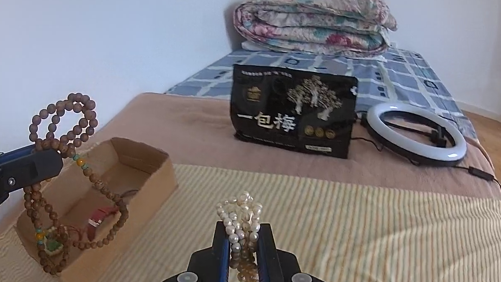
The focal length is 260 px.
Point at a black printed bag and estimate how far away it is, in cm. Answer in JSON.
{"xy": [293, 117], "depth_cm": 45.5}
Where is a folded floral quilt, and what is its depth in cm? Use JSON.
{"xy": [314, 19], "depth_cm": 98.0}
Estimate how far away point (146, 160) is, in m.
0.436
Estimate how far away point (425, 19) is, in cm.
103.9
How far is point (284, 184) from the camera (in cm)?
40.3
